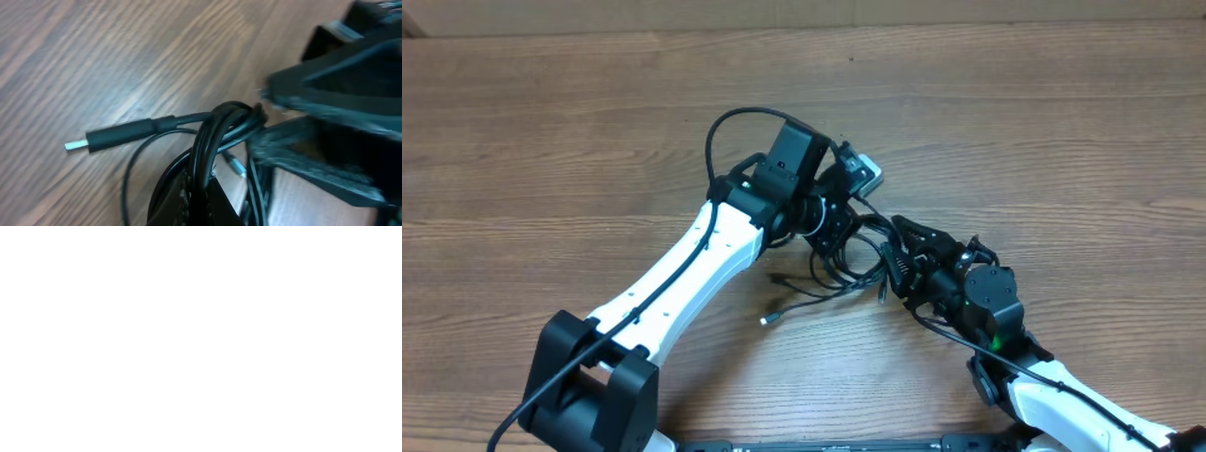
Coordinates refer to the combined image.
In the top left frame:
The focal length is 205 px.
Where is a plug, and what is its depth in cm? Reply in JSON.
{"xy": [77, 145], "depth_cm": 20.0}
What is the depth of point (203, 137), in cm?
10.2
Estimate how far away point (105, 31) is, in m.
0.23
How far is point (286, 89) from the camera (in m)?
0.09
